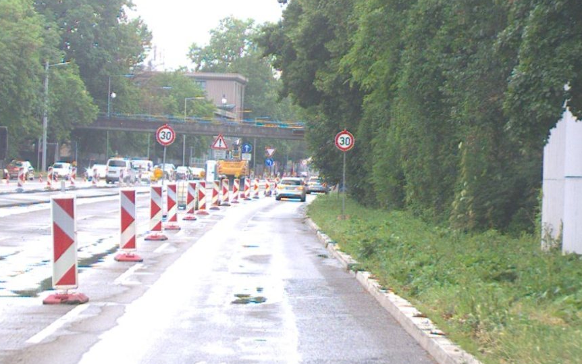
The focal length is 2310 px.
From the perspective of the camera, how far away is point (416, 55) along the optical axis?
5672 centimetres

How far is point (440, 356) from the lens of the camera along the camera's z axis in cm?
1998

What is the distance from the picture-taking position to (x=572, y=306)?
947 inches

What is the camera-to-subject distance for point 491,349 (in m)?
18.6

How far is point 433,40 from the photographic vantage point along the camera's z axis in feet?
183

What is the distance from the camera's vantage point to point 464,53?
4628 cm

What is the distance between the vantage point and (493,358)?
1808 centimetres

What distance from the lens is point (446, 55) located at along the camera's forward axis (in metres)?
55.1

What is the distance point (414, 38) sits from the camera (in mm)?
56452
